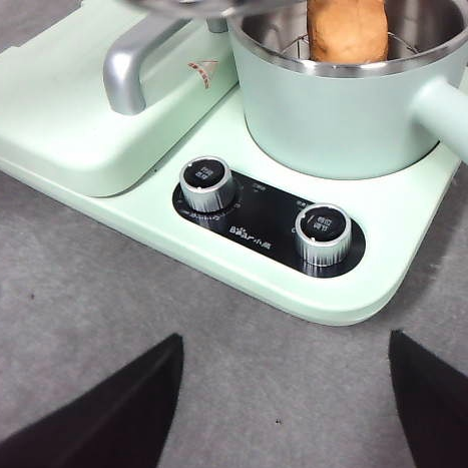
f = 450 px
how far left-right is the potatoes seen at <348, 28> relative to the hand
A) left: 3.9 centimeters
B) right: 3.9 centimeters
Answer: B
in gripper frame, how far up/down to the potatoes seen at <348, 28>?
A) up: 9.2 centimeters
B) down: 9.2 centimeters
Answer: A
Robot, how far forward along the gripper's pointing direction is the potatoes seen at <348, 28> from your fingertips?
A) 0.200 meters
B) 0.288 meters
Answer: A
